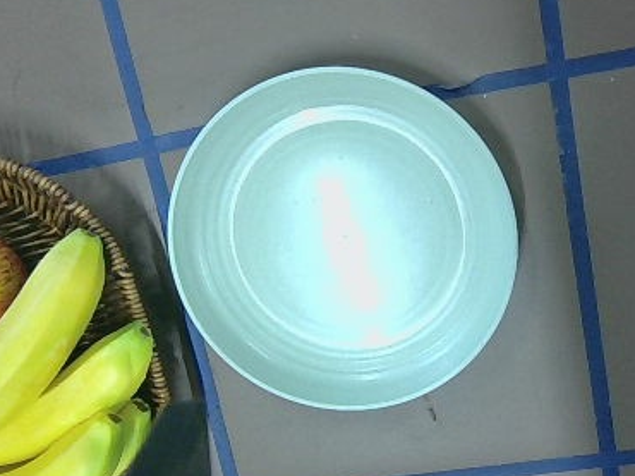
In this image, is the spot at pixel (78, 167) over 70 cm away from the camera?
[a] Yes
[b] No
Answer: [b] No
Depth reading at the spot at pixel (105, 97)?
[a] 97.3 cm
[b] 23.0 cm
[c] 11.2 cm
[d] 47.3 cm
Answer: [d] 47.3 cm
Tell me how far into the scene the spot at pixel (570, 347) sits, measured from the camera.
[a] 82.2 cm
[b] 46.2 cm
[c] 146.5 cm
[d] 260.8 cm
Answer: [b] 46.2 cm
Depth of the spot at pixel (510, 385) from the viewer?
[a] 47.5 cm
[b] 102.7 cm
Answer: [a] 47.5 cm
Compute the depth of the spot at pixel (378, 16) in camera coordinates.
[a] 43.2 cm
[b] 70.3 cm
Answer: [a] 43.2 cm
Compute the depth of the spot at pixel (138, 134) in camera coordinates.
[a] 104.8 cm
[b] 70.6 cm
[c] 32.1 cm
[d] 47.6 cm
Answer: [d] 47.6 cm
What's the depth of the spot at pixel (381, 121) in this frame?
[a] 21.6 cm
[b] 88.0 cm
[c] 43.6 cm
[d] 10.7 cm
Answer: [c] 43.6 cm
